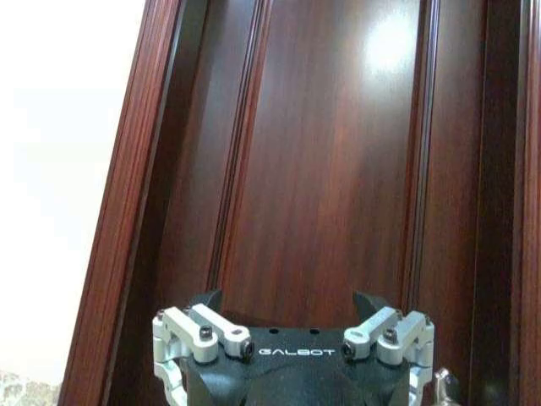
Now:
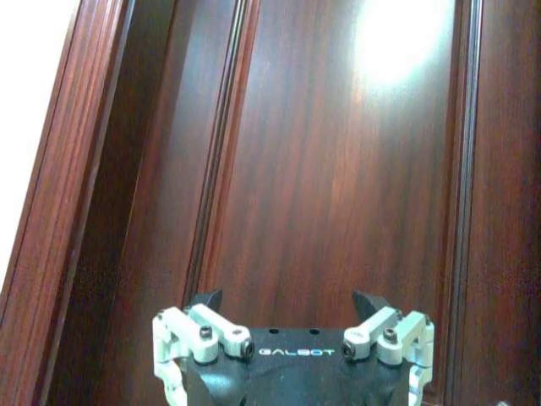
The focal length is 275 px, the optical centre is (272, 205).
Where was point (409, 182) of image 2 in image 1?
[375, 206]
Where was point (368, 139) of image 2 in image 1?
[344, 172]
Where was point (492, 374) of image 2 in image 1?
[436, 353]
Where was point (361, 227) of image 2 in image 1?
[338, 242]
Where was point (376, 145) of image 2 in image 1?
[350, 177]
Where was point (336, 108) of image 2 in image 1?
[319, 147]
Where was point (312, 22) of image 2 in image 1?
[301, 78]
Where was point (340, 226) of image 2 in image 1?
[321, 240]
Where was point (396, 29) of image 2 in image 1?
[366, 84]
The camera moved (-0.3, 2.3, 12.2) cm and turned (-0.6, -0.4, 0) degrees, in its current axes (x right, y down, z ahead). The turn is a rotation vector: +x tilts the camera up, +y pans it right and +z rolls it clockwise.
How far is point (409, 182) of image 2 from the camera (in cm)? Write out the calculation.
Same point in image 1: (375, 206)
Lens distortion: small
Without the rotation = (375, 206) rotated by (0.6, 0.4, 0) degrees = (377, 203)
Disparity in x = 377 - 409 = -32 px
Pixels from centre = 377 - 272 = 105 px
Depth = (focal length * move right - pixels from centre * move ahead) / disparity = (275 * (-0.3) - 105 * 12.2) / (-32) = (-82.5 - 1281) / (-32) = -1363.5 / (-32) = 42.6 cm
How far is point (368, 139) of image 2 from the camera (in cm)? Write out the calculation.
Same point in image 1: (344, 172)
Lens distortion: small, but non-square pixels can throw off triangulation
Estimated depth ≈ 44.0 cm
